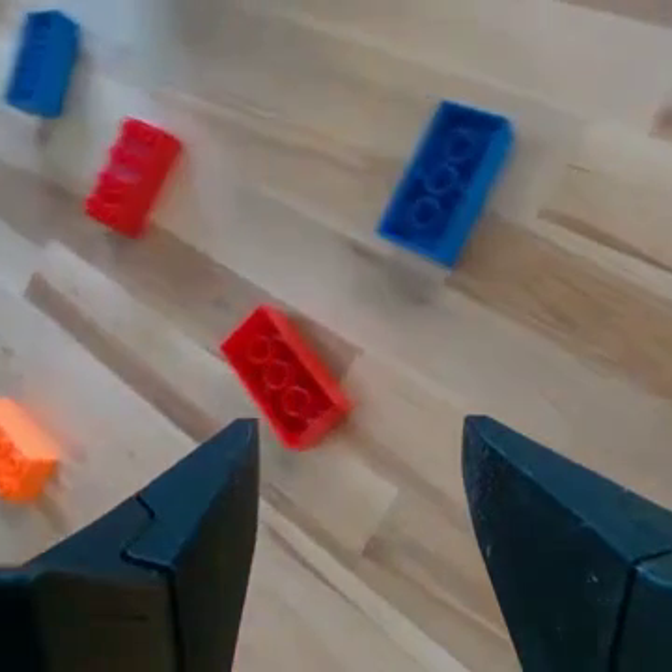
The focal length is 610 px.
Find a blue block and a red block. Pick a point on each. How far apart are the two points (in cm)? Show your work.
Blue block: pixel (441, 195), depth: about 25.6 cm
Red block: pixel (295, 392), depth: about 27.6 cm
Gap across the image: about 10.6 cm
Depth gap = 27.6 - 25.6 = 2.0 cm
Distance = sqrt(gap across the image^2 + depth gap^2) = sqrt(10.6^2 + 2.0^2) = 10.8 cm
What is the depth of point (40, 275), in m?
0.395
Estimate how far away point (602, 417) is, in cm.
23.6
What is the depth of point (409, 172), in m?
0.263
